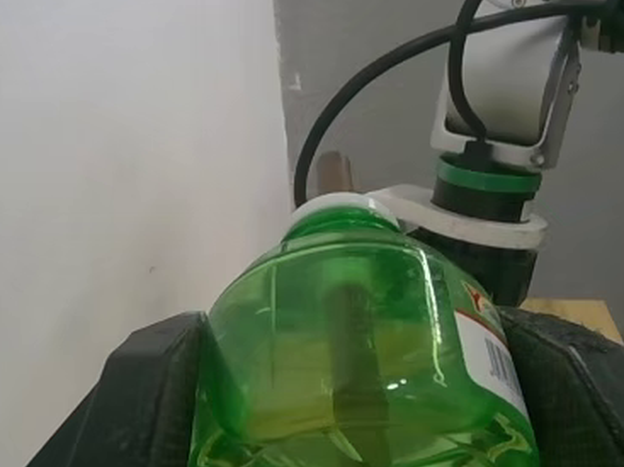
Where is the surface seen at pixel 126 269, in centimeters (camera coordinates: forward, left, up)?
(38.1, 10.5, -2.1)

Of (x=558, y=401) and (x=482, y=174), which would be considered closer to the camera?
(x=558, y=401)

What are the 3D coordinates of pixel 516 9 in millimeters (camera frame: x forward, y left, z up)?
(256, -75, 82)

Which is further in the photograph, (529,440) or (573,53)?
(573,53)

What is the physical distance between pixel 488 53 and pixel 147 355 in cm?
21.3

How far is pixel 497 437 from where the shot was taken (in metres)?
0.08

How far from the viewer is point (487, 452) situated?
0.08 metres

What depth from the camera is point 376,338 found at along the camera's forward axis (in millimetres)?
82

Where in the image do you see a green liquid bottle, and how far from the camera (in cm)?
(359, 408), 7.5 cm

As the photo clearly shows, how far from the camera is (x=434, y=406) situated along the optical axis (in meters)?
0.07

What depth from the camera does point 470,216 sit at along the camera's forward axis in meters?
0.27

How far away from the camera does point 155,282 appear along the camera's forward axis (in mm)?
411

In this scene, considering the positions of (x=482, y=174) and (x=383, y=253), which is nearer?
(x=383, y=253)

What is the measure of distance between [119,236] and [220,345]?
0.30 m

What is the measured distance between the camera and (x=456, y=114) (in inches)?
10.62

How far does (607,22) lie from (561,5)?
0.057 ft

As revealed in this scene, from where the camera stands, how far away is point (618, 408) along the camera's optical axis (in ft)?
0.22
